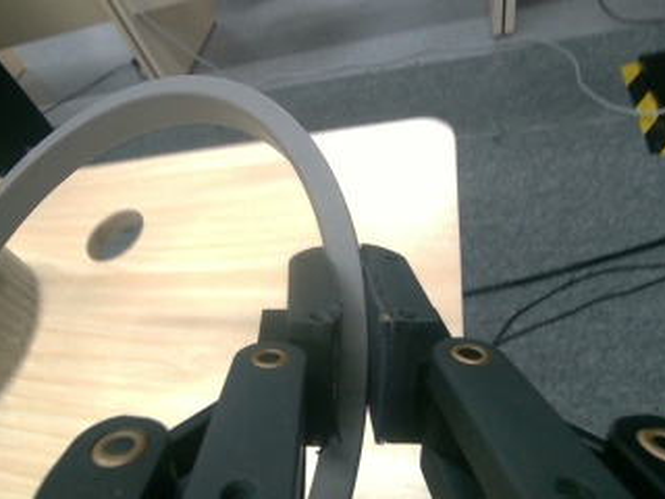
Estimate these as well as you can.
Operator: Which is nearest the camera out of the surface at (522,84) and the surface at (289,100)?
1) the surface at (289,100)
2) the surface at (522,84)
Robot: 2) the surface at (522,84)
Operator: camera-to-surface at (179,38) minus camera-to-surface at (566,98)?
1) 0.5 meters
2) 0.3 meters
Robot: 1) 0.5 meters
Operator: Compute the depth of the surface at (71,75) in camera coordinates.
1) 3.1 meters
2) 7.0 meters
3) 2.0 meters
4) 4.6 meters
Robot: 3) 2.0 meters
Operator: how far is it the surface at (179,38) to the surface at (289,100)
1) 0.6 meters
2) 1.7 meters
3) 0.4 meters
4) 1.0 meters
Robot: 1) 0.6 meters
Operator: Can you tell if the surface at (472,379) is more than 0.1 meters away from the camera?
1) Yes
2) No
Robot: 2) No
